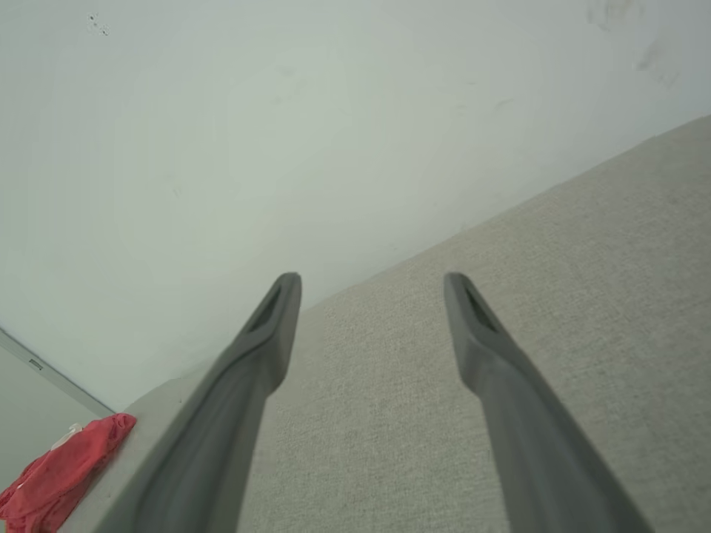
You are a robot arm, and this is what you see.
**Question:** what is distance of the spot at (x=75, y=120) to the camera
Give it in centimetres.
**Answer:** 63.2 cm

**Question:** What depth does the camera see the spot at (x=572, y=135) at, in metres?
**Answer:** 0.544 m

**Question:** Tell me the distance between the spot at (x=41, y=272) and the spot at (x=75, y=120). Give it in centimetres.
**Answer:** 39.7 cm

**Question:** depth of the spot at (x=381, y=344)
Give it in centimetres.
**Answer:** 34.7 cm

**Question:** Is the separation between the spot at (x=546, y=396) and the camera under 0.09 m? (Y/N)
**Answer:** Y

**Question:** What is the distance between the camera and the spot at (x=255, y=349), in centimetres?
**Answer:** 8.2 cm

